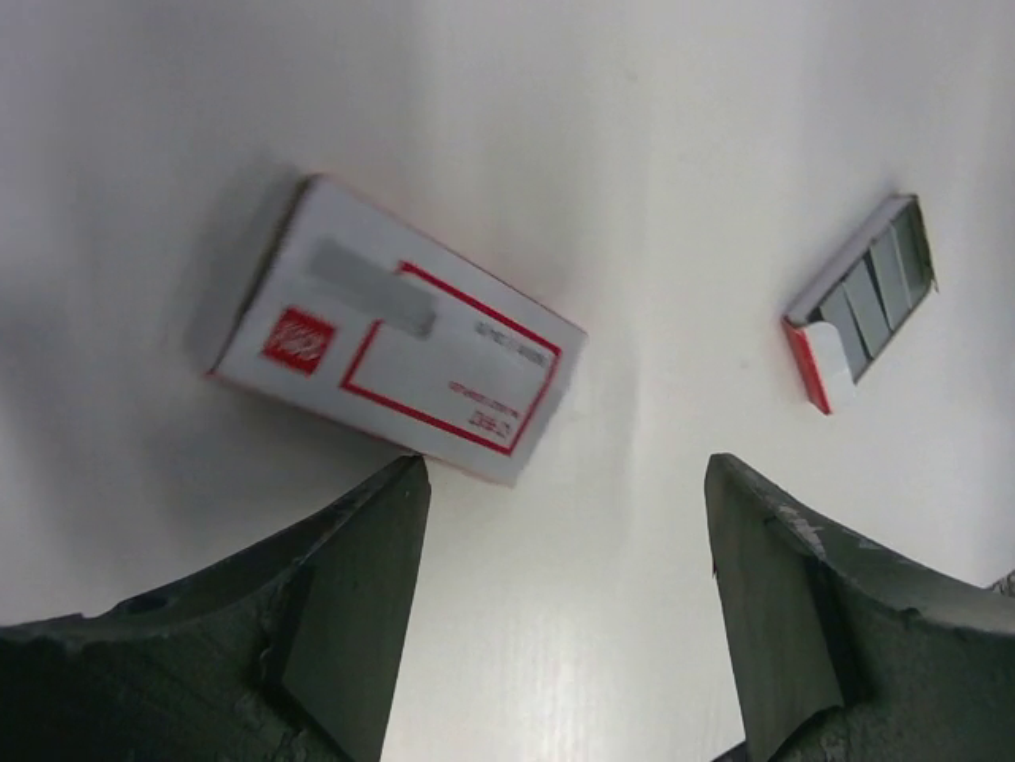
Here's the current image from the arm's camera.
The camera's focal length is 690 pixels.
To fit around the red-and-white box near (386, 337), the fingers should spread 3.8 cm.
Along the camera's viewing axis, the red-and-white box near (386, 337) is 13.0 cm out.
